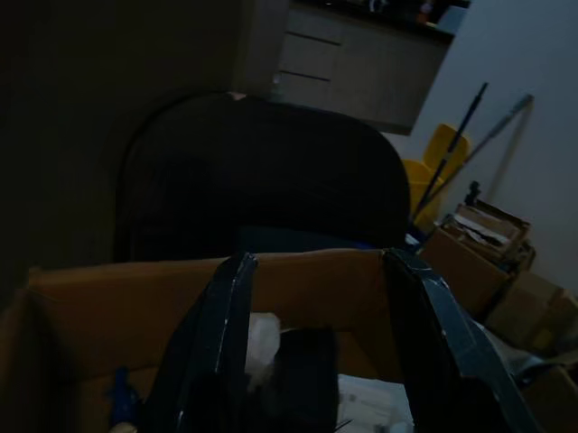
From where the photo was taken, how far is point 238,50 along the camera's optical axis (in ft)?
1.672

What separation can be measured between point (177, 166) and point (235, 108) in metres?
0.107

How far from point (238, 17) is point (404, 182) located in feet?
1.149

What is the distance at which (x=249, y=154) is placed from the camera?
0.502m

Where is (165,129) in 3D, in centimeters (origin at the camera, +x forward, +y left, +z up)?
(46.9, 16.0, 10.7)

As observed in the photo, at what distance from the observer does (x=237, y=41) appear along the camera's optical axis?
0.502 m

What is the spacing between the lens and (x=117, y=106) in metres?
0.496

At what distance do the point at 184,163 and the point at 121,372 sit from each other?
25.8cm

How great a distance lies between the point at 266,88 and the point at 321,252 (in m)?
0.265

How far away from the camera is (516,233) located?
1.186 meters

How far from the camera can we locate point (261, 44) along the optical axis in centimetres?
52.0

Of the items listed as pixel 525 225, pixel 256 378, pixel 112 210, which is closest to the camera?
pixel 256 378

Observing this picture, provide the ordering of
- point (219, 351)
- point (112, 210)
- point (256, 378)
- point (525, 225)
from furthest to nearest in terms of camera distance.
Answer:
point (525, 225)
point (112, 210)
point (256, 378)
point (219, 351)

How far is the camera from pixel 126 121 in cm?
50.8

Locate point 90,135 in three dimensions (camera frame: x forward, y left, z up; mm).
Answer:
(507, 277, 108)

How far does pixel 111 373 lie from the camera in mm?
418

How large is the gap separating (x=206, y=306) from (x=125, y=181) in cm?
46.4

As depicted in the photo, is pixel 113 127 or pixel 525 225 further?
pixel 525 225

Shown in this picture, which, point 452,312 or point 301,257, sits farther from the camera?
point 301,257

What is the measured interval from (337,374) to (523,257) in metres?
1.025

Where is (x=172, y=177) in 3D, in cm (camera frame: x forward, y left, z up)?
(48.5, 15.7, 4.8)

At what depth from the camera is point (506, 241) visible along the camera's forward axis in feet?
3.741

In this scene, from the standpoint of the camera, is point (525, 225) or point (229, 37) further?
point (525, 225)
